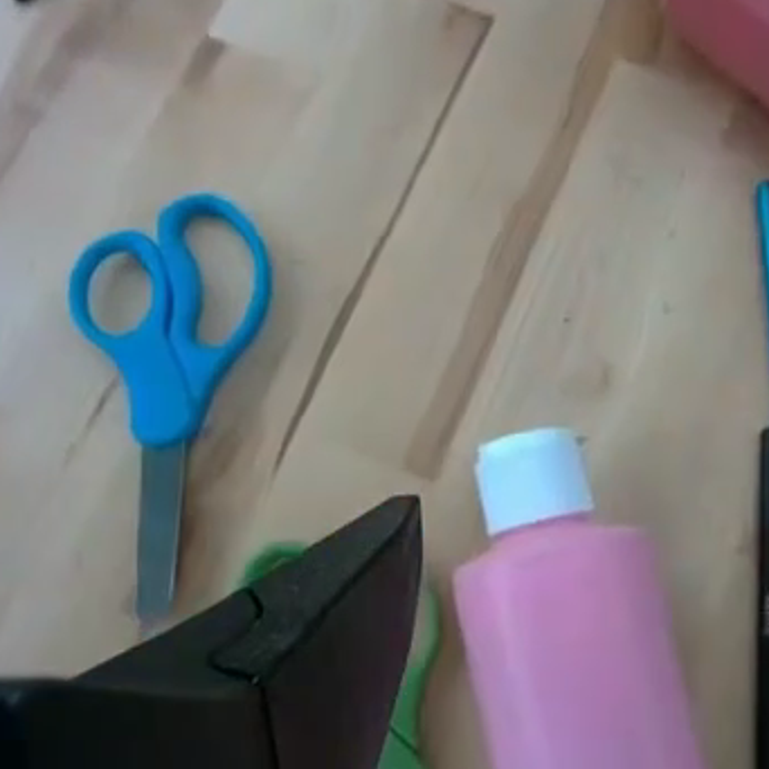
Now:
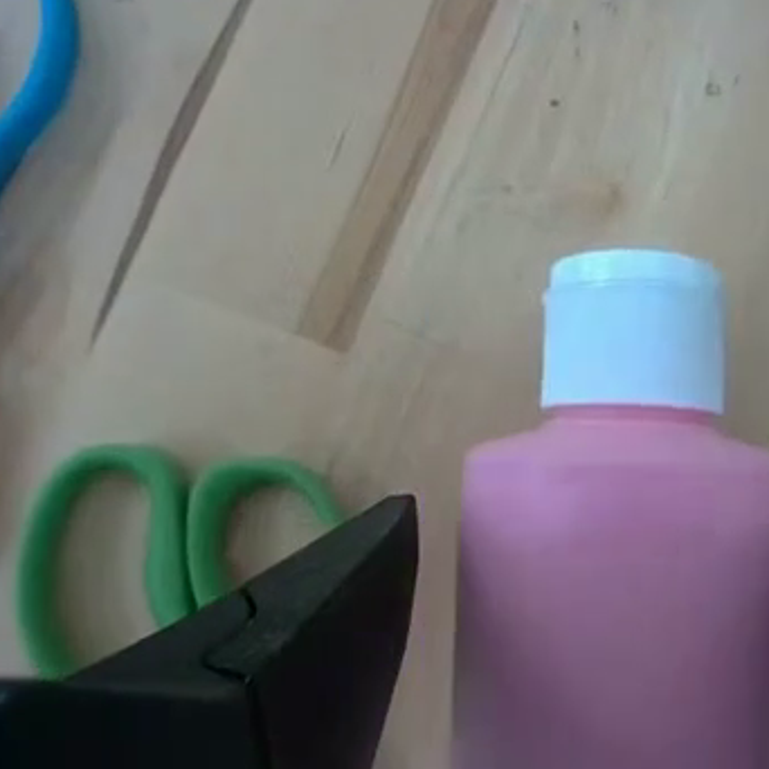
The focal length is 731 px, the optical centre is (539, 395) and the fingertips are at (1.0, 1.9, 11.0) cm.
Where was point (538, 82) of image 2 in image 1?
[556, 306]
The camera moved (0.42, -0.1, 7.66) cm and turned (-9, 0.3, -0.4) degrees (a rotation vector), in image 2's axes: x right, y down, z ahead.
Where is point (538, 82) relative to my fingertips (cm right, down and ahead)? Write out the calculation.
Match in image 1: (556, 306)
Lens distortion: small
Corrected for the turn = (556, 306) rotated by (9, -0.3, 0.4) degrees = (554, 186)
Parallax in y = 186 − 82 = 104 px
Pixels from centre = 186 − 395 = -209 px
Depth = (focal length × move down − pixels from centre × move ahead) / parallax = (731 × (-0.1) − (-209) × 7.66) / 104 = (-73.1 − (-1600.94)) / 104 = 1527.84 / 104 = 14.7 cm
Right of the camera = (x − centre x) × depth / focal length = (538 − 539) × 14.7 / 731 = 0.0 cm
Down from the camera = (y − centre y) × depth / focal length = (82 − 395) × 14.7 / 731 = -6.3 cm
Offset = (right, down, depth) − fingertips = (0.0, -6.3, 14.7) − (1.0, 1.9, 11.0) = (-1.0, -8.2, 3.7) cm
Would closing now pinch that exact spot? no
